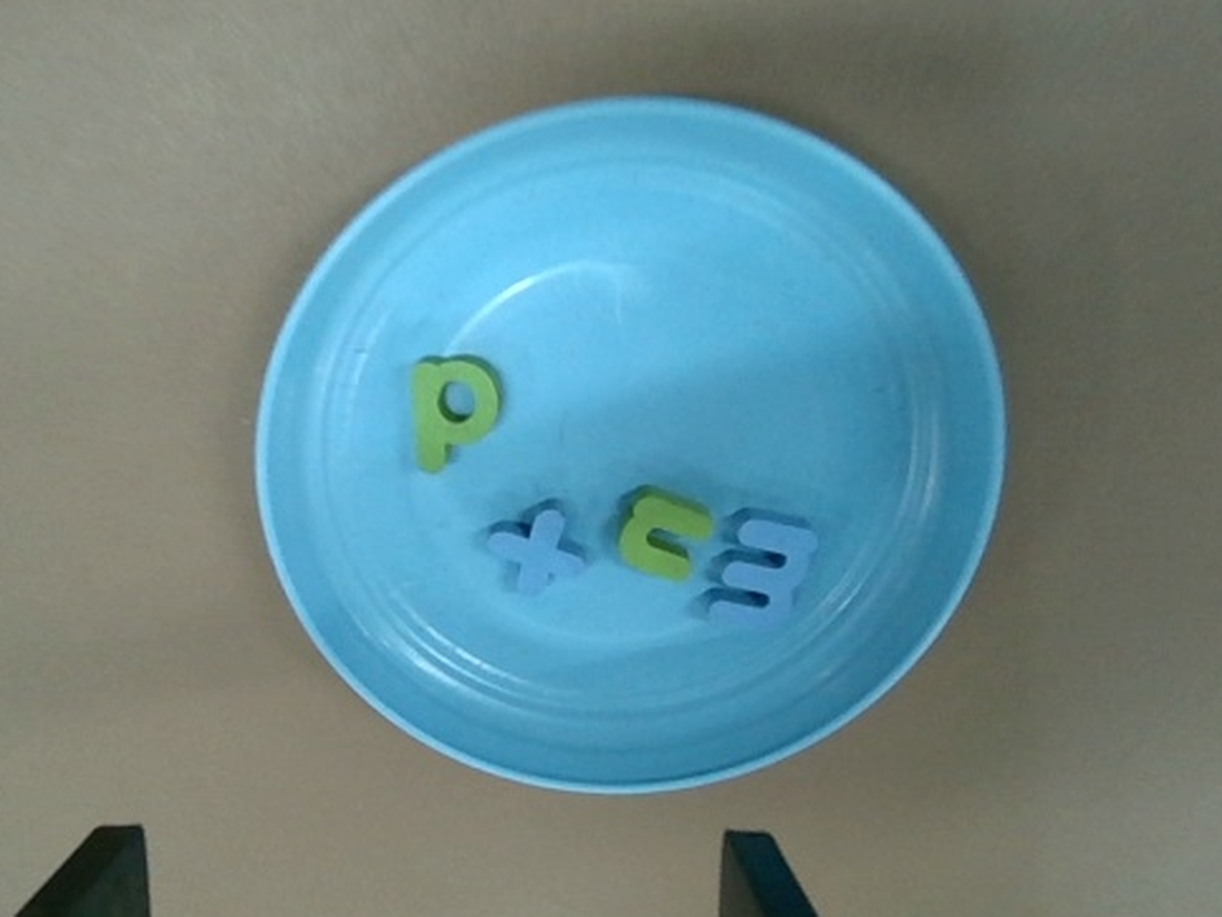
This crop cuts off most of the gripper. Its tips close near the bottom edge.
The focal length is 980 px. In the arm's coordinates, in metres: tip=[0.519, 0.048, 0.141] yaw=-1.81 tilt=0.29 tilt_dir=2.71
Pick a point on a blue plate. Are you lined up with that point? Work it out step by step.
Blue plate: pixel (440, 203)
Going straight down, the gripper lands at: (486, 550)
Gap right in the picture ≈ -0.009 m
Gap up in the picture ≈ 0.102 m
Picture right, in the arm's axes = (cos(yaw), sin(yaw)) = (cos(-1.81), sin(-1.81)) = (-0.237, -0.972)
Picture up, in the arm's axes = (-sin(yaw), cos(yaw)) = (0.972, -0.237)
Move = gap right × picture right + gap up × picture up = -0.009 × (-0.237, -0.972) + 0.102 × (0.972, -0.237) = (0.101, -0.015) m
Goal = tip + move = (0.519, 0.048) + (0.101, -0.015) = (0.620, 0.033) m
Distance to move = √(0.101² + (-0.015)²) = 0.102 m
Lined up (within 0.02 m)? 0.102 ≥ 0.02, so no
